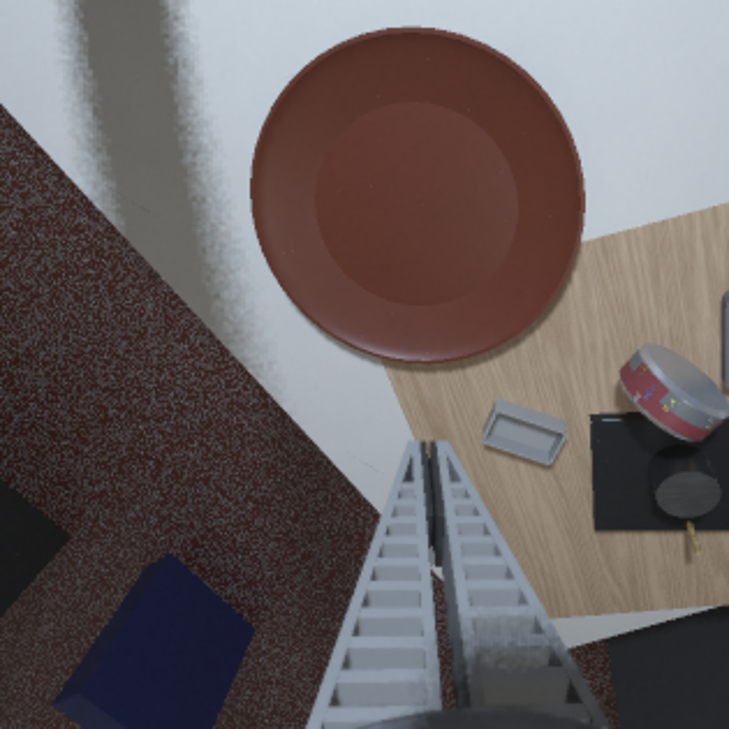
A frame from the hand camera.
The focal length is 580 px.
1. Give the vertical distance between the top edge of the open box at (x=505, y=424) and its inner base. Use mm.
About 17 mm
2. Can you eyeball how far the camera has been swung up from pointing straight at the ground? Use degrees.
About 34°
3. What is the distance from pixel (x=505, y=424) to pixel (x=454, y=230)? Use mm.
About 202 mm
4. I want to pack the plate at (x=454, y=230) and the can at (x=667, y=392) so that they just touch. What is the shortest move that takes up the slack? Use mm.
About 81 mm
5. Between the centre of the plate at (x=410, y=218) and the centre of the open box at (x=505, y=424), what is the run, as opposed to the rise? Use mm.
About 236 mm
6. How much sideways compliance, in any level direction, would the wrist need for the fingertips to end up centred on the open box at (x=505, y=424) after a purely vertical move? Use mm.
About 244 mm
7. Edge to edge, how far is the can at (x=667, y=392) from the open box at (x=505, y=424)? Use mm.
About 80 mm
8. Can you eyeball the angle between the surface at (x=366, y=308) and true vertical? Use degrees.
About 73°
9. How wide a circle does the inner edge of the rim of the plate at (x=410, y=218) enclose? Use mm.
About 265 mm
